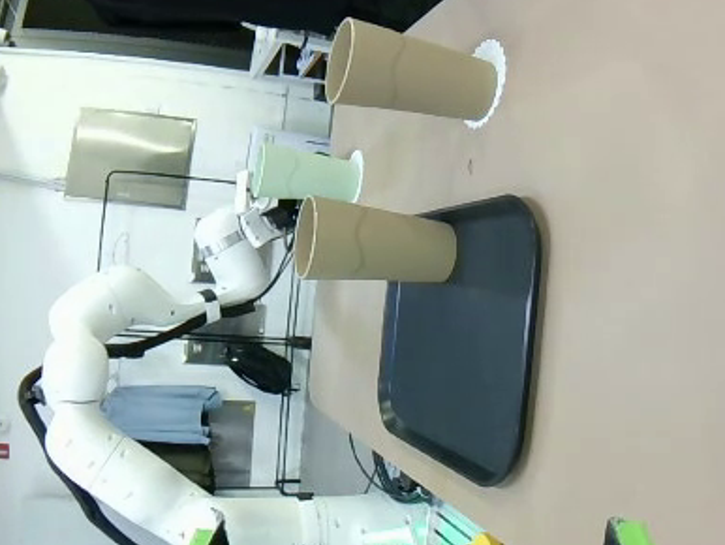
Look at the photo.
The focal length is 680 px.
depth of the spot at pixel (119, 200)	423.2 centimeters.
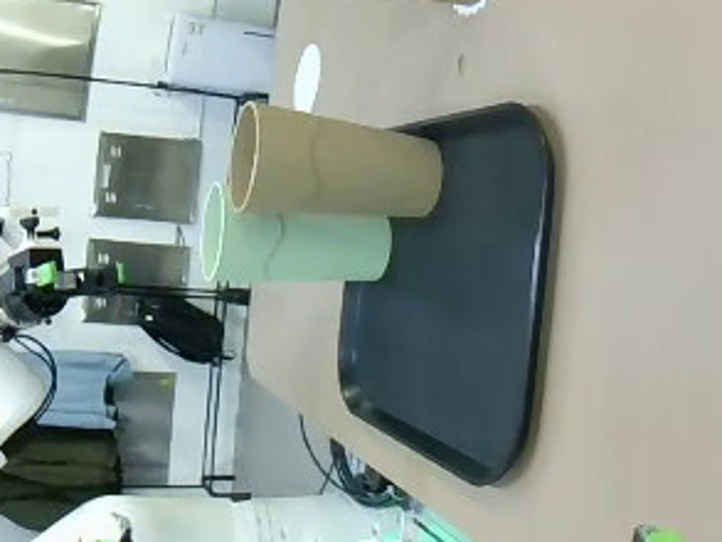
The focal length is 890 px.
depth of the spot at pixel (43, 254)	104.6 centimeters.
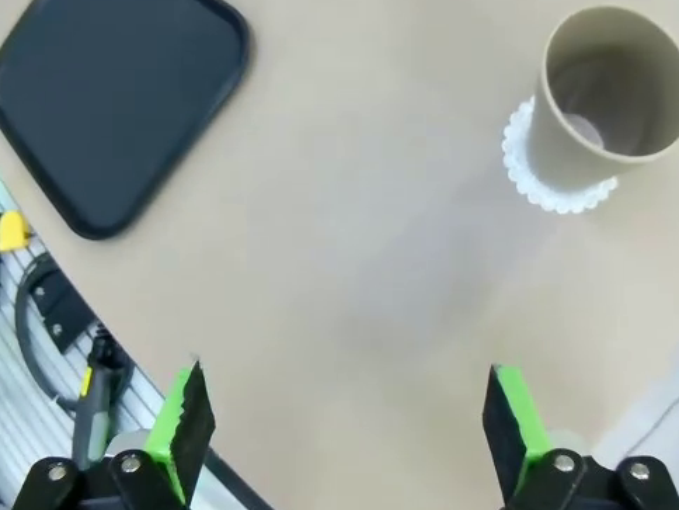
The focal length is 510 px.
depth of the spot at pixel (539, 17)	37.4 centimeters.
